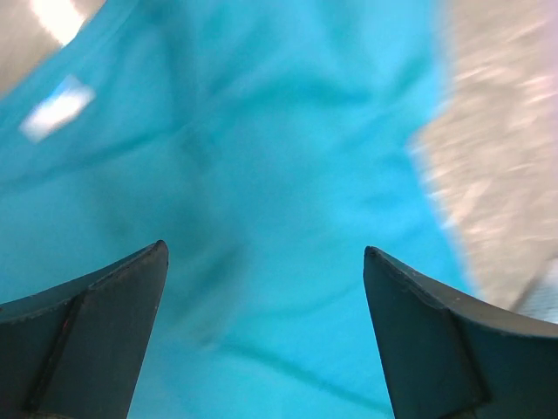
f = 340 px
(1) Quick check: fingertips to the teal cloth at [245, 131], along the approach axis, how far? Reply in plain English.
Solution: 116 mm forward.
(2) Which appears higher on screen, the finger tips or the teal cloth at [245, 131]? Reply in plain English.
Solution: In the photo, the teal cloth at [245, 131] appears higher than the finger tips.
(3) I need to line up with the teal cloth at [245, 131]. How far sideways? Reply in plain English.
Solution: 18 mm to the left, approximately.
